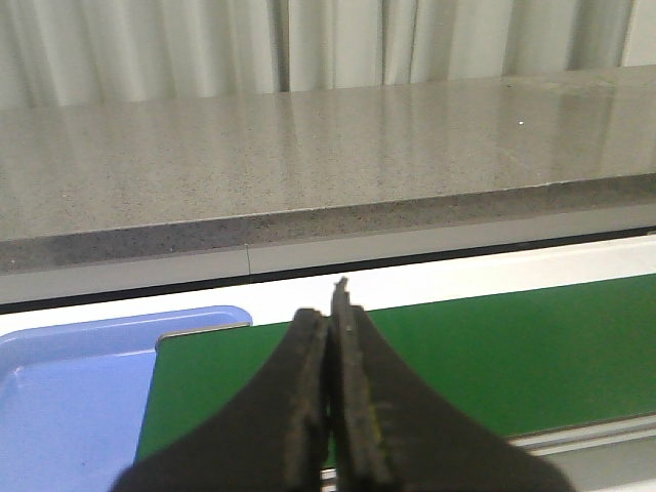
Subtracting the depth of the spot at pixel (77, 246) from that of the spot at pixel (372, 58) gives sixty centimetres.
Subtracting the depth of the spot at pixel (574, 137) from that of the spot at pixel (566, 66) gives fifty-one centimetres.
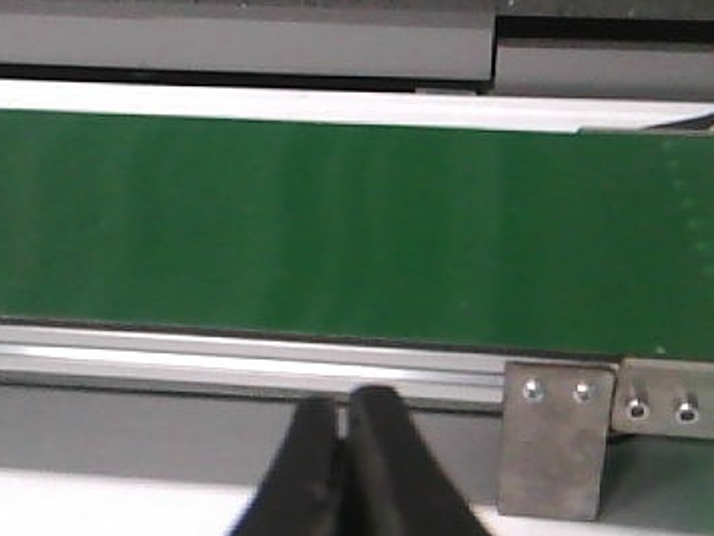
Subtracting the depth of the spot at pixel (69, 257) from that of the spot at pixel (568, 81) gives twenty-six centimetres.
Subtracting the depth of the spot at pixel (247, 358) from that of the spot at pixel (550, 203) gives six centimetres.
